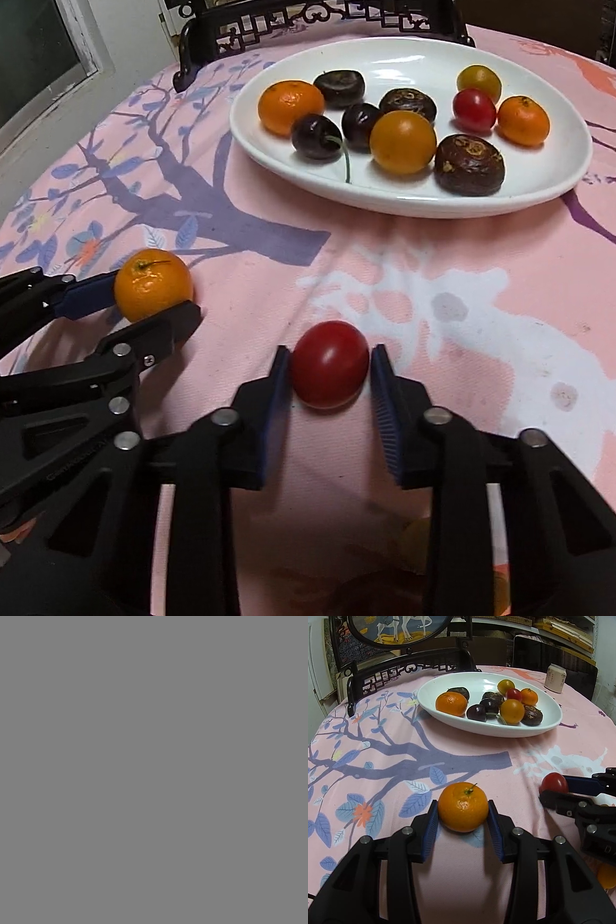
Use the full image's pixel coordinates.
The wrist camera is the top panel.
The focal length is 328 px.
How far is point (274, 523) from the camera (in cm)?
9.5
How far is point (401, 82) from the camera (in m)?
0.25
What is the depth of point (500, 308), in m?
0.13
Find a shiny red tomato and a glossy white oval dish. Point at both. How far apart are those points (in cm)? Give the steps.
Shiny red tomato: pixel (331, 364), depth ≈ 10.9 cm
Glossy white oval dish: pixel (563, 176), depth ≈ 13.8 cm
Offset across the image ≈ 15.0 cm
Depth offset = 13.8 - 10.9 = 2.9 cm
Distance = √(offset across the image² + depth offset²) = √(15.0² + 2.9²) = 15.3 cm
